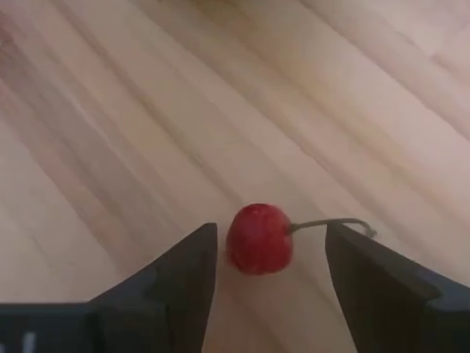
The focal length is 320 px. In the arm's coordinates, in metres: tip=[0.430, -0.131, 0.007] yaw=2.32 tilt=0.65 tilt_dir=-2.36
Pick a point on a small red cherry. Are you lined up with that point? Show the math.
Small red cherry: at (258, 237)
Where the gripper would land if lowered straight down: (275, 233)
Offset right in the picture ≈ -0.006 m
Offset up in the picture ≈ -0.002 m
Picture right, in the arm's axes = (cos(yaw), sin(yaw)) = (cos(2.32), sin(2.32)) = (-0.681, 0.732)
Picture up, in the arm's axes = (-sin(yaw), cos(yaw)) = (-0.732, -0.681)
Move = offset right × picture right + offset up × picture up = -0.006 × (-0.681, 0.732) + (-0.002) × (-0.732, -0.681) = (0.006, -0.003) m
Target = tip + move = (0.430, -0.131) + (0.006, -0.003) = (0.436, -0.134) m
Length of the move = √(0.006² + (-0.003)²) = 0.007 m
Lined up (within 0.02 m)? 0.007 < 0.02, so yes
